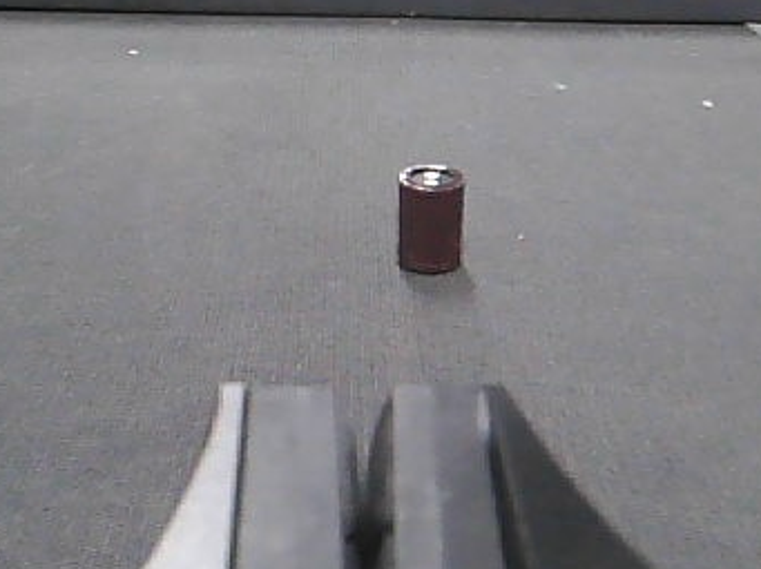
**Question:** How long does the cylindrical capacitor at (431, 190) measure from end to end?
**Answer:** ~5 centimeters.

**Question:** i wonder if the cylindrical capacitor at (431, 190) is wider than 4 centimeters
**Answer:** No.

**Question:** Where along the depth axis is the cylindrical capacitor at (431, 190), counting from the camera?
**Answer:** ~48 centimeters.

